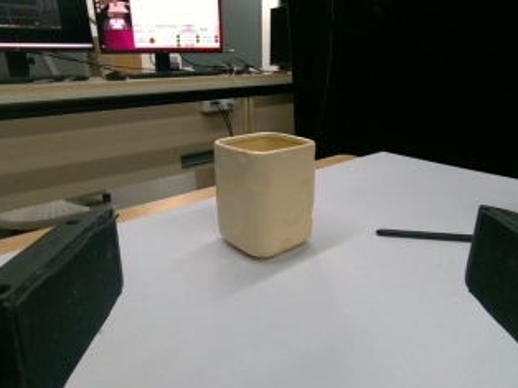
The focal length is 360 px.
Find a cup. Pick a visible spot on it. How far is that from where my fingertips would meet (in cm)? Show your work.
Where the fingertips would meet: pixel (285, 221), depth ≈ 11.4 cm
Cup: pixel (264, 160), depth ≈ 31.3 cm
Forward = object depth - fingertip depth = 31.3 - 11.4 = 19.9 cm
Right of the fingertips ≈ -0.1 cm
Down from the fingertips ≈ -4.0 cm
Straight-line distance = √(forward² + right² + down²) = √(19.9² + (-0.1)² + (-4.0)²) = 20.3 cm
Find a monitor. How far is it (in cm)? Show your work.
Pixel: (144, 27)
Opposite edges: (98, 35), (221, 35)
Apparent span = 221 - 98 = 123 px
Real span ≈ 60.0 cm
Depth = focal length · real span / apparent span = 360 · 60.0 / 123 = 175.6 cm
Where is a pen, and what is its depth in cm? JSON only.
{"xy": [383, 231], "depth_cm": 40.0}
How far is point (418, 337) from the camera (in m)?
0.253
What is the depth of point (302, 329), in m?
0.264
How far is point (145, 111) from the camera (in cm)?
148.0
